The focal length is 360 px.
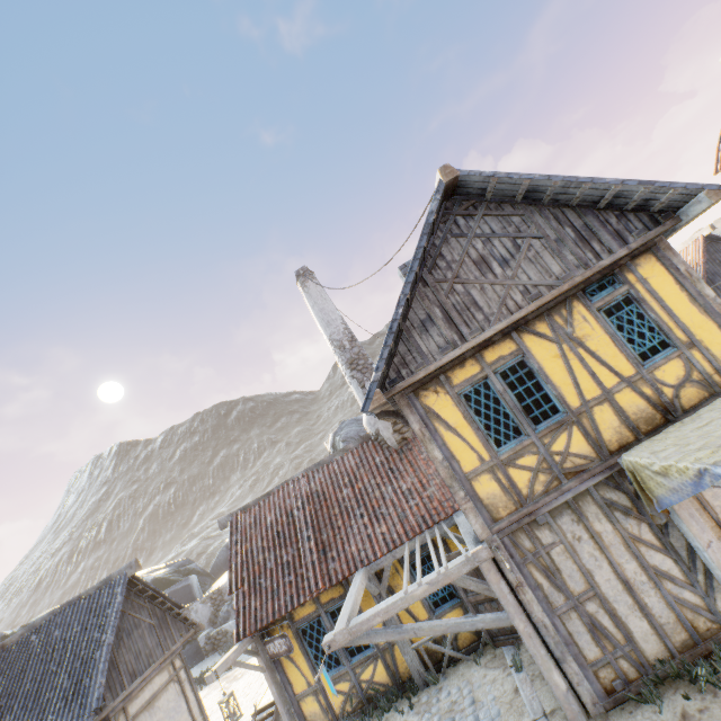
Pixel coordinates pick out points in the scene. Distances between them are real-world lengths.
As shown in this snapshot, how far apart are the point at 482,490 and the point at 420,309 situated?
11.5ft

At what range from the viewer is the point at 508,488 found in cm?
638

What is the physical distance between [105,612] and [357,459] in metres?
8.68

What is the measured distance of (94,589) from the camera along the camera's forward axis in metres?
11.4

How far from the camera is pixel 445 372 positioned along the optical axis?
689cm

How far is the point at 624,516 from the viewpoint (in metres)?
6.08

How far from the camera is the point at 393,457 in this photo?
433 inches

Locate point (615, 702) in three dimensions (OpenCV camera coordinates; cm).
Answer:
(397, 532, 561)

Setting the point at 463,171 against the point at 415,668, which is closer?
the point at 463,171

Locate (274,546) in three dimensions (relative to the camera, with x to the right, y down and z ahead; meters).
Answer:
(-2.52, 5.46, 10.55)

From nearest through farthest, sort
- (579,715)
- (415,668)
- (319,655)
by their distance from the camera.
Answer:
(579,715) → (415,668) → (319,655)

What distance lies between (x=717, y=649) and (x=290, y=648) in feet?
26.8

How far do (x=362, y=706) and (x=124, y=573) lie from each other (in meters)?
8.06

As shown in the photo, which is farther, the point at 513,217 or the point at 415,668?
the point at 415,668

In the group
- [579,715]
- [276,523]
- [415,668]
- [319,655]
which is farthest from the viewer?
[276,523]

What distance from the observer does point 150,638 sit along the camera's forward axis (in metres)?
11.4

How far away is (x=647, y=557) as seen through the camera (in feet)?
19.5

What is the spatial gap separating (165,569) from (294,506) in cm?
2548

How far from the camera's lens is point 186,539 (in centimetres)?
6244

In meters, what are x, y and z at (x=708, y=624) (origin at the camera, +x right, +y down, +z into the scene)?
(5.46, 4.15, 5.66)

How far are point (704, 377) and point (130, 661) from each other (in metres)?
15.8

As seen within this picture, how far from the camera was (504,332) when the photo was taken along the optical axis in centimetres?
683
